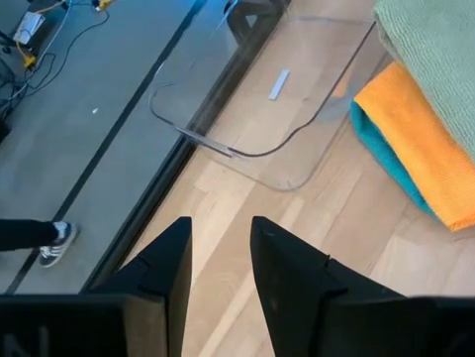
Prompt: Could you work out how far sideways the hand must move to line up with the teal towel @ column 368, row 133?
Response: right by 16.4 centimeters

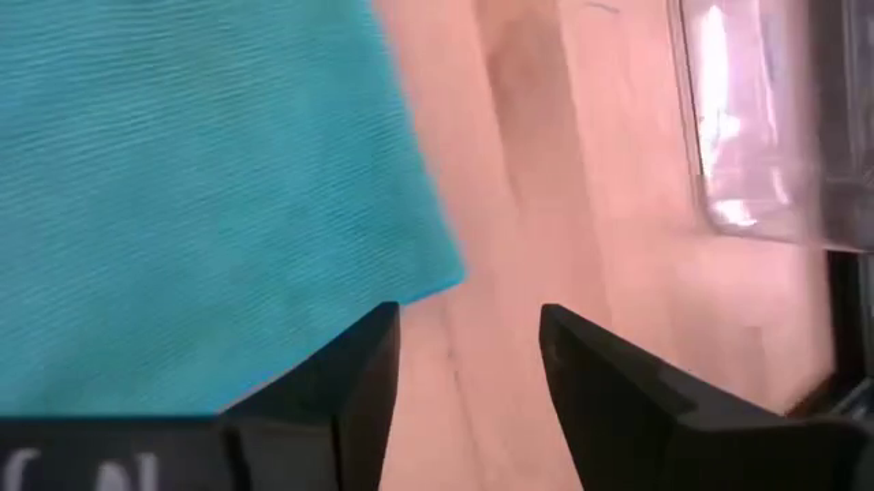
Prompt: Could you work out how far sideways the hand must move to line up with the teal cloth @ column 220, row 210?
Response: left by 8.3 centimeters

